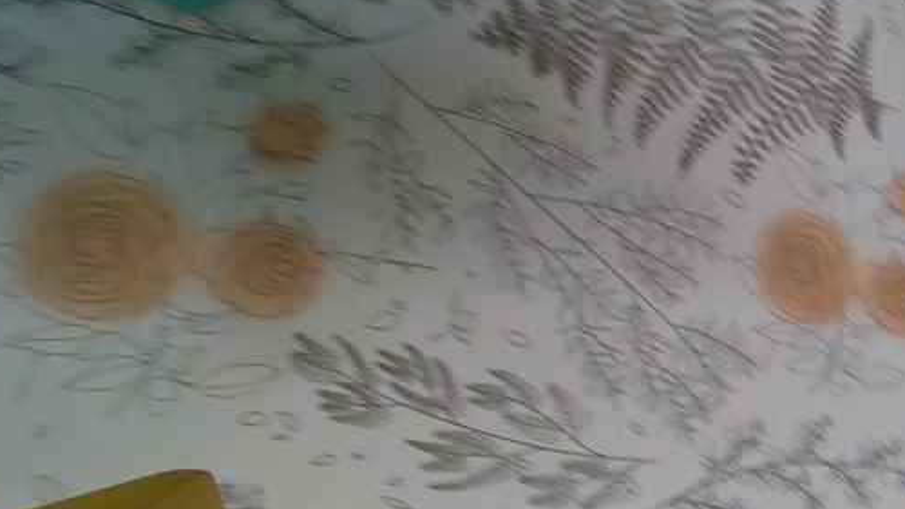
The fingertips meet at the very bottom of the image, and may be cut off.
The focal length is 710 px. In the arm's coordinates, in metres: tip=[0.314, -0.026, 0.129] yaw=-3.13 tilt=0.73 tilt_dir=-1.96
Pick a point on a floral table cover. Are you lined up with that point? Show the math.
Floral table cover: at (645, 187)
Spot straight below the gripper: (438, 439)
Gap right in the picture ≈ 0.066 m
Gap up in the picture ≈ 0.078 m
Picture right, in the arm's axes = (cos(yaw), sin(yaw)) = (cos(-3.13), sin(-3.13)) = (-1.000, -0.012)
Picture up, in the arm's axes = (-sin(yaw), cos(yaw)) = (0.012, -1.000)
Move = gap right × picture right + gap up × picture up = 0.066 × (-1.000, -0.012) + 0.078 × (0.012, -1.000) = (-0.065, -0.079) m
Target = tip + move = (0.314, -0.026) + (-0.065, -0.079) = (0.249, -0.105) m
Distance to move = √((-0.065)² + (-0.079)²) = 0.102 m
Lined up (within 0.02 m)? 0.102 ≥ 0.02, so no
